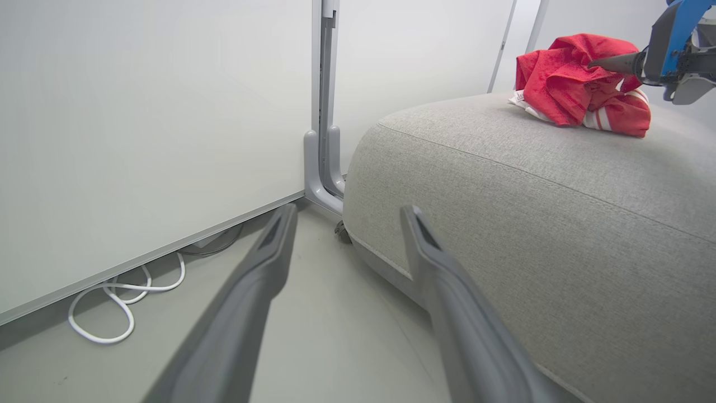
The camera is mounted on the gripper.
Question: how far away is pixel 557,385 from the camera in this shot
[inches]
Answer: 11.8 in

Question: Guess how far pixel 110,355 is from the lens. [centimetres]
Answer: 40.2 cm

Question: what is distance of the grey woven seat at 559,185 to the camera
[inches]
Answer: 11.0 in

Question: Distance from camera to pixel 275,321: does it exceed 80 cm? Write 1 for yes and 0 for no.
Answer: 0

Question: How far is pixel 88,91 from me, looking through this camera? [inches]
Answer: 13.7 in

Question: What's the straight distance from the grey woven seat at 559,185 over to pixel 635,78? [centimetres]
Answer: 20.5 cm

